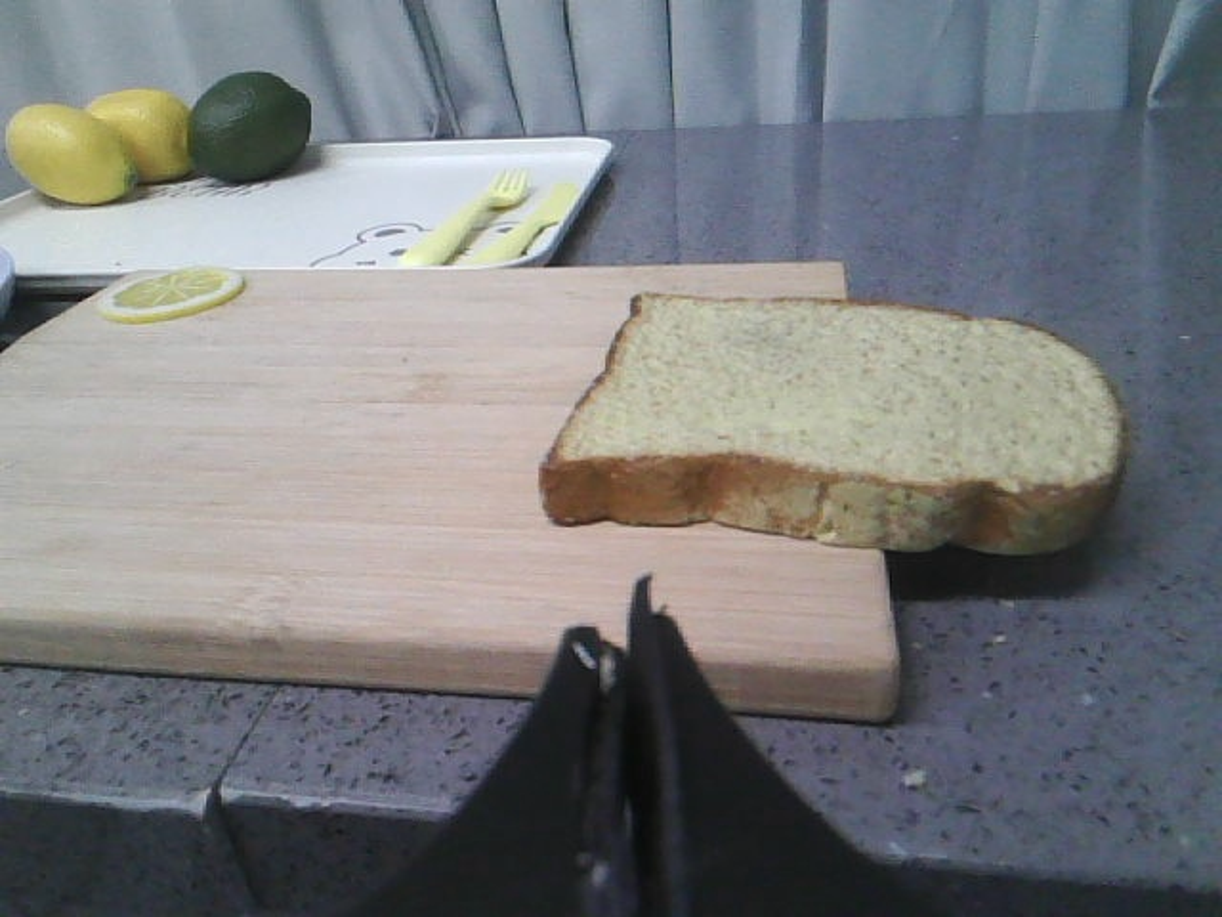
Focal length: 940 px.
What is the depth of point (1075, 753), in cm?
18.9
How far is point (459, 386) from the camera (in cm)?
31.8
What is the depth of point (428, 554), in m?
0.24
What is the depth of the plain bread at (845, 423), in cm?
23.7
